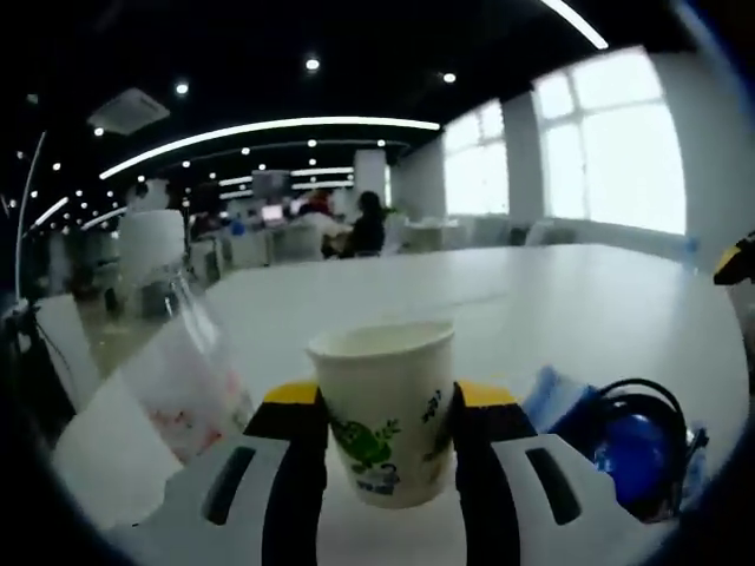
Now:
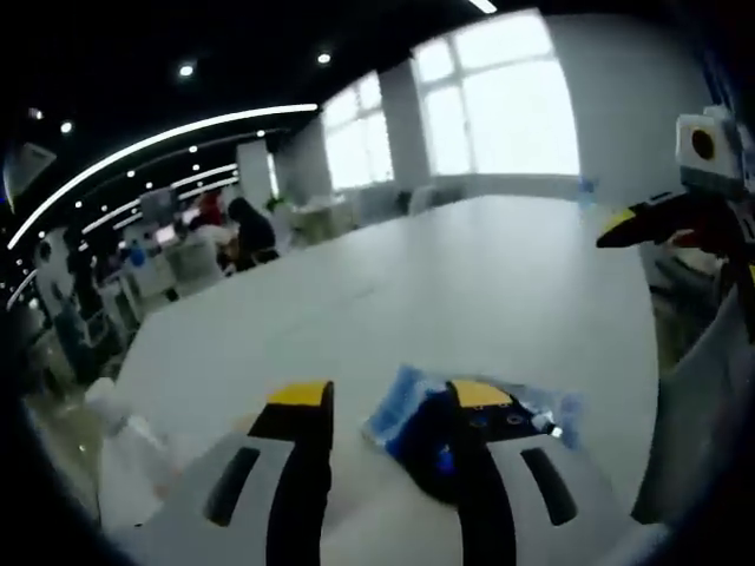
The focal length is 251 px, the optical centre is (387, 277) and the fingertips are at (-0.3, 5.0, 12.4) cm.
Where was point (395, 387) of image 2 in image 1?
[540, 384]
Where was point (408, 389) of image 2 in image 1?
[551, 390]
